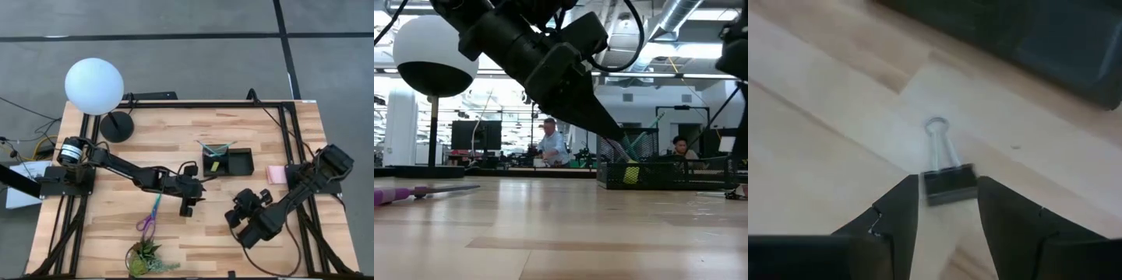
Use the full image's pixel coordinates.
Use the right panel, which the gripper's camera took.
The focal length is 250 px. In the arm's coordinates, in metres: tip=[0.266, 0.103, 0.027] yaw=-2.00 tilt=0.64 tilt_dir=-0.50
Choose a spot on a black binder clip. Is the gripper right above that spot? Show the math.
Black binder clip: pixel (948, 184)
Where the gripper would land: (939, 192)
Offset right in the image ≈ 0.006 m
Offset up in the image ≈ 0.005 m
Image right, in the arm's axes = (cos(yaw), sin(yaw)) = (cos(-2.00), sin(-2.00)) = (-0.416, -0.909)
Image up, in the arm's axes = (-sin(yaw), cos(yaw)) = (0.909, -0.416)
Move = offset right × image right + offset up × image up = 0.006 × (-0.416, -0.909) + 0.005 × (0.909, -0.416) = (0.002, -0.008) m
Goal = tip + move = (0.266, 0.103) + (0.002, -0.008) = (0.268, 0.095) m
Distance to move = √(0.002² + (-0.008)²) = 0.008 m
Lined up (within 0.02 m)? 0.008 < 0.02, so yes
